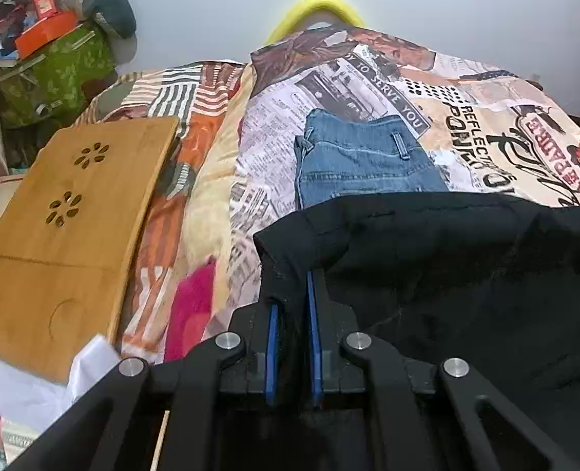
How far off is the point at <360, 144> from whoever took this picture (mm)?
419
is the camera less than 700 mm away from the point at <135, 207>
yes
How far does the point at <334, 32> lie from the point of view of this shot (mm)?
564
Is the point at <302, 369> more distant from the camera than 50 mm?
yes
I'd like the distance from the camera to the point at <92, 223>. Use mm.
407
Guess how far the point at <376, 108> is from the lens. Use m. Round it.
0.49
